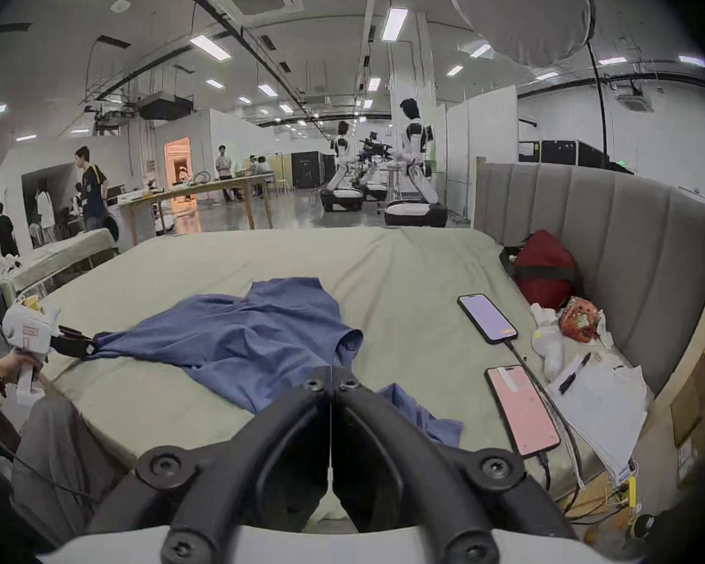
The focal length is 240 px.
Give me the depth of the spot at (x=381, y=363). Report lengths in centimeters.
38 centimeters
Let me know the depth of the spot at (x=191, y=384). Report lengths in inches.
12 inches
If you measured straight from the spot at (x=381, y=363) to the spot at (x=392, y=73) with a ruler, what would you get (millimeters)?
6644 millimeters
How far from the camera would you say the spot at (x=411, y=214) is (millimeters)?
2420 millimeters
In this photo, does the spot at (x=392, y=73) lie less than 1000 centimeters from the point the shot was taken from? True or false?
true
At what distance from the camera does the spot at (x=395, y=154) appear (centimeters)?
216 centimeters
